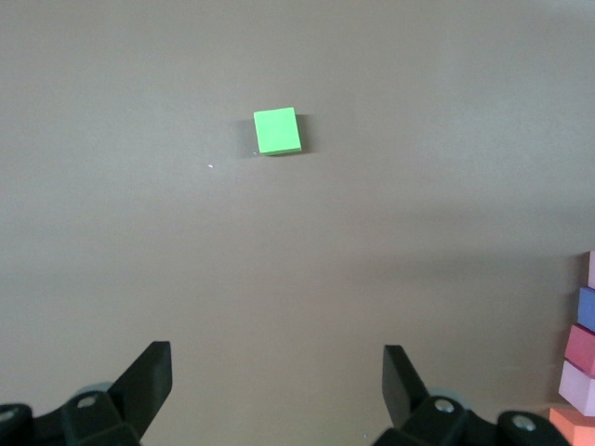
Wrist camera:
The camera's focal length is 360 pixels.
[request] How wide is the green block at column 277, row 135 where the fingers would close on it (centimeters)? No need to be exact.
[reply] Somewhere near 6 centimeters.
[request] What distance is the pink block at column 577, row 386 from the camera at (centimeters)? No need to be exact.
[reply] The pink block at column 577, row 386 sits about 59 centimeters away.
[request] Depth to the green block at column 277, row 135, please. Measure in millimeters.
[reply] Roughly 522 millimeters.
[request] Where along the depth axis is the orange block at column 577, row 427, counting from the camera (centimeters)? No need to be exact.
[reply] That's 59 centimeters.
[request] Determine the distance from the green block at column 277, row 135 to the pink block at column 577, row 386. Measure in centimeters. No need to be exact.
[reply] That's roughly 63 centimeters.
